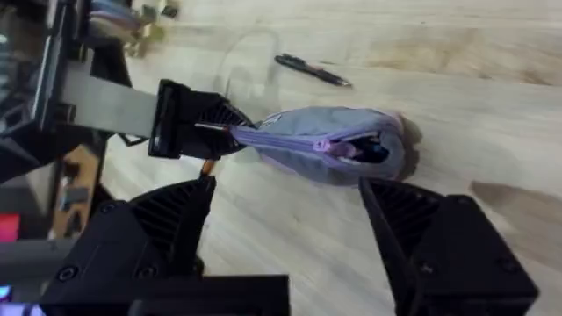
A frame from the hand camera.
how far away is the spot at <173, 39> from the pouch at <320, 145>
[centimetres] 60.2 cm
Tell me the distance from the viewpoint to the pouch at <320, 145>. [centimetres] 29.3 cm
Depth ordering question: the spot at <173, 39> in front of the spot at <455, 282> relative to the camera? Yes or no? No
